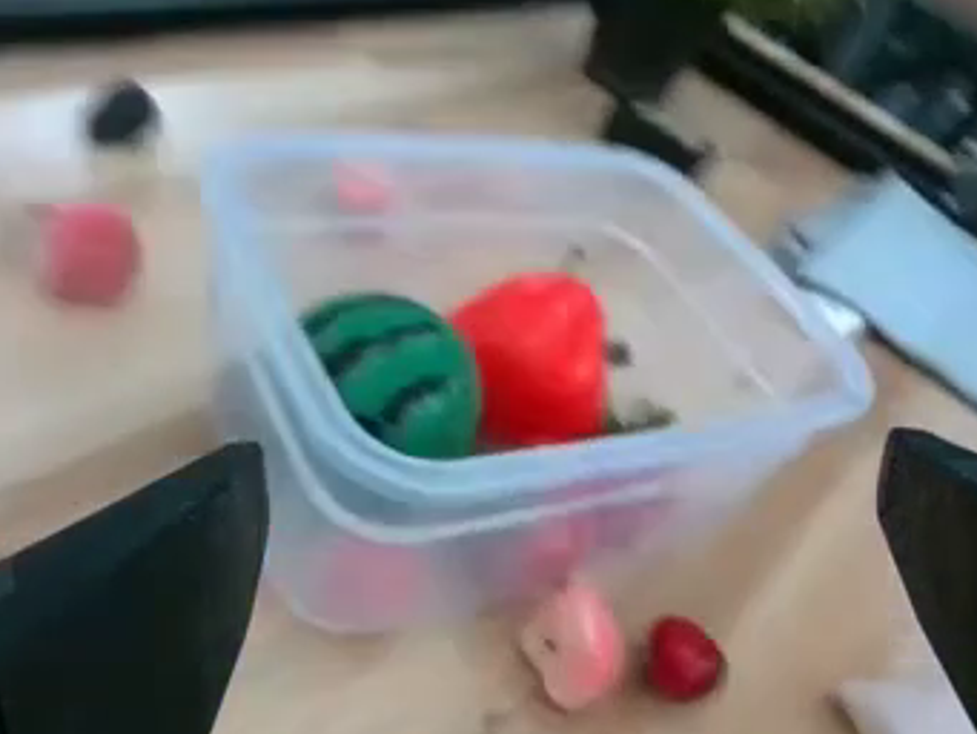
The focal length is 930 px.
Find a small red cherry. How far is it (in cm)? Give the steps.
Location: (683, 669)
Edges: (684, 620), (684, 701)
Apparent size = 701 − 620 = 81 px
Real size ≈ 2.1 cm
Distance from the camera = focal length × real size ÷ apparent size = 930 × 2.1 ÷ 81 = 24.1 cm
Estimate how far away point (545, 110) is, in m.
0.54
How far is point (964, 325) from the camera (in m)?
0.51
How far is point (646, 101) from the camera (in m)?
0.60
